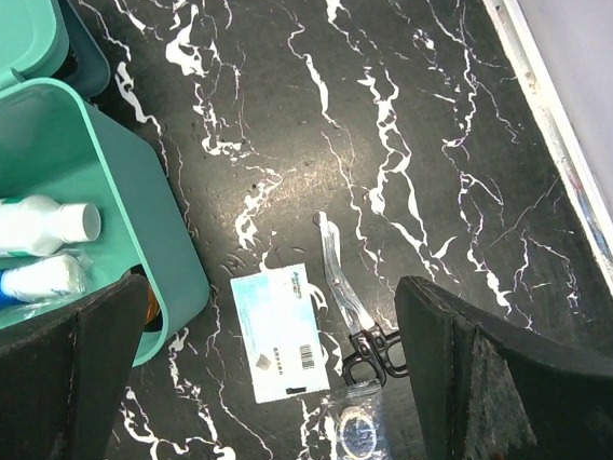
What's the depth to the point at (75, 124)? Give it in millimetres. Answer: Approximately 263 mm.
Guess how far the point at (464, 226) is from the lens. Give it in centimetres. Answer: Approximately 34 cm.
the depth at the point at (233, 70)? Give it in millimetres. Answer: Approximately 339 mm.
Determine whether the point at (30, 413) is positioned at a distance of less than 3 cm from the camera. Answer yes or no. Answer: No.
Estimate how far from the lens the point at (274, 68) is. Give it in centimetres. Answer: Approximately 34 cm.
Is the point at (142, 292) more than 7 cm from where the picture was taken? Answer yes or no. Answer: Yes.
